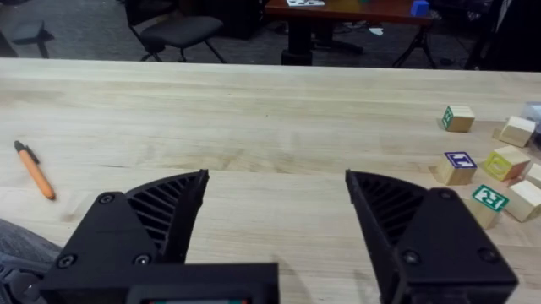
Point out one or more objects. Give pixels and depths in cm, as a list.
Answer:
- pen (34, 170): 39.2 cm

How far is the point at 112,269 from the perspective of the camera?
10.4cm

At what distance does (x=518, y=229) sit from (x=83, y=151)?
54.8 centimetres

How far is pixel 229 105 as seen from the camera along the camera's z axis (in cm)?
52.4

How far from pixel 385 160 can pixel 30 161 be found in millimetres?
472

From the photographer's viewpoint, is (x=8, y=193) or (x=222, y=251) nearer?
(x=222, y=251)

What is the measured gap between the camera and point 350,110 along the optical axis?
0.515 metres

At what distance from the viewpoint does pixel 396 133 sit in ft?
1.530

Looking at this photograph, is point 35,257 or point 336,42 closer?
point 35,257

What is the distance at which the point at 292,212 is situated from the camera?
0.354 m

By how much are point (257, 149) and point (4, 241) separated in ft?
0.922

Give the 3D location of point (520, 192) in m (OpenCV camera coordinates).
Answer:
(0.269, 0.049, 0.337)

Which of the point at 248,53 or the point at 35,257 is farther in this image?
the point at 248,53

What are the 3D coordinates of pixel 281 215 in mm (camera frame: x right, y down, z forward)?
(8, 78, 350)

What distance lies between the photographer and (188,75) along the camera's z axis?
60.8cm

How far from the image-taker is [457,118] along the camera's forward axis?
17.83 inches

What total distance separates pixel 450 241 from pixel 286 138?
1.146 ft

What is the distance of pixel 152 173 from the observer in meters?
0.401
